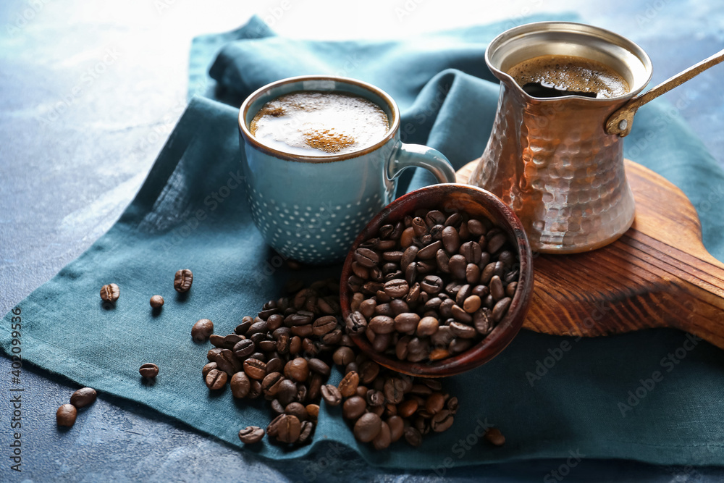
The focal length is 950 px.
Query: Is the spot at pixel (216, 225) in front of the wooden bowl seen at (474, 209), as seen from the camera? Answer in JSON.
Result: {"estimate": false}
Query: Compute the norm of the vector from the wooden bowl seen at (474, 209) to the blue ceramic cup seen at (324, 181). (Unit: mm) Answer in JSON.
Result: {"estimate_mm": 79}
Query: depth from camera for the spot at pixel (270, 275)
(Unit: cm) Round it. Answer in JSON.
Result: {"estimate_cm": 55}
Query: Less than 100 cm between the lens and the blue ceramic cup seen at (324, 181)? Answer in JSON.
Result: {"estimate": true}
